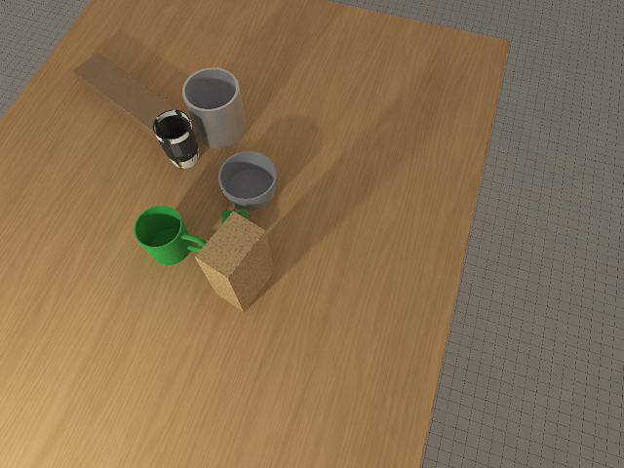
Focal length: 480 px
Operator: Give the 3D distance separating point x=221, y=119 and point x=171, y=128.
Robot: Roughly 10.0 cm
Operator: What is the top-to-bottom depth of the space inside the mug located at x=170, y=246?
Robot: Roughly 7.3 cm
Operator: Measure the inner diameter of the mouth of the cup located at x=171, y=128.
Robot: Roughly 5.9 cm
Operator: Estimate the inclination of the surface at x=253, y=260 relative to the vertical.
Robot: Roughly 0°
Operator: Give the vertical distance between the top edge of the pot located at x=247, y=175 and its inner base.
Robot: Roughly 4.3 cm
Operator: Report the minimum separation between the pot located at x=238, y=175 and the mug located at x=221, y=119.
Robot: Roughly 5.3 cm
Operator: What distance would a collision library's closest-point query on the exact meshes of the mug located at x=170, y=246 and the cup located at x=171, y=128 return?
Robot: Roughly 11.3 cm
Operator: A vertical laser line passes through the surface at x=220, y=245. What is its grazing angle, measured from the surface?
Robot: Roughly 90°
